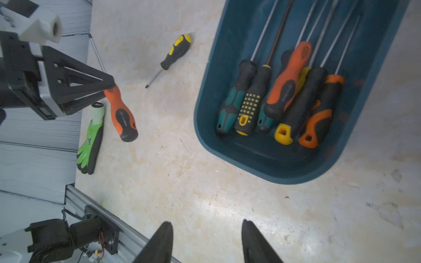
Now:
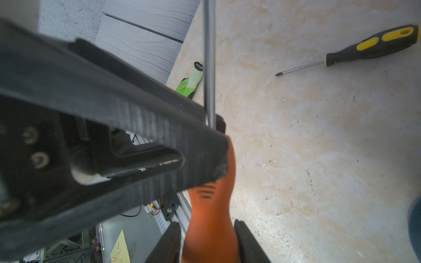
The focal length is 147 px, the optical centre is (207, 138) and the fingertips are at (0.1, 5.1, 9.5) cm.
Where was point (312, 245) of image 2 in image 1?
[198, 186]
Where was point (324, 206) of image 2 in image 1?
[194, 155]
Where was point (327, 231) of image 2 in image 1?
[201, 170]
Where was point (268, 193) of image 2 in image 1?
[168, 170]
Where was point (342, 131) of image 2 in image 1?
[185, 104]
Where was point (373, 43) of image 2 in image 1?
[173, 49]
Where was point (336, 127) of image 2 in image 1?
[182, 103]
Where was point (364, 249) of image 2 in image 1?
[218, 166]
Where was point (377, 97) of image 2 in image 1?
[191, 76]
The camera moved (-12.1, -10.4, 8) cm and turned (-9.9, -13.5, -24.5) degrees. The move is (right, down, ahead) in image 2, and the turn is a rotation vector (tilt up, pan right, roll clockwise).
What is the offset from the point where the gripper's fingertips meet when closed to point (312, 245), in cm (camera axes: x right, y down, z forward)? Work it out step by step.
In image 1: (198, 186)
Lens distortion: small
With the camera's turn undone = (198, 186) rotated by (9.9, 13.5, 24.5) degrees = (218, 159)
Disparity in x = 218 - 312 = -94 px
Pixels from centre = 218 - 207 = 11 px
Depth = (focal length · move right - pixels from centre · move ahead) / disparity = (147 · (-12.1) - 11 · 8) / (-94) = (-1778.7 - 88) / (-94) = -1866.7 / (-94) = 19.9 cm
Right of the camera ≈ 14.2 cm
Down from the camera ≈ 13.4 cm
From the fingertips = (right, down, depth) - fingertips = (14.2, 13.4, 19.9) - (0.1, 5.1, 9.5) = (14.1, 8.3, 10.4) cm
Between the fingers? no
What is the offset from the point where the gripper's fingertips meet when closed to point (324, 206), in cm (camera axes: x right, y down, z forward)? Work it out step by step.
In image 1: (194, 155)
Lens distortion: small
With the camera's turn undone = (194, 155) rotated by (9.9, 13.5, 24.5) degrees = (227, 131)
Disparity in x = 227 - 324 = -97 px
Pixels from centre = 227 - 207 = 20 px
Depth = (focal length · move right - pixels from centre · move ahead) / disparity = (147 · (-12.1) - 20 · 8) / (-97) = (-1778.7 - 160) / (-97) = -1938.7 / (-97) = 20.0 cm
Right of the camera ≈ 15.9 cm
Down from the camera ≈ 8.5 cm
From the fingertips = (right, down, depth) - fingertips = (15.9, 8.5, 20.0) - (0.1, 5.1, 9.5) = (15.8, 3.4, 10.5) cm
Between the fingers? no
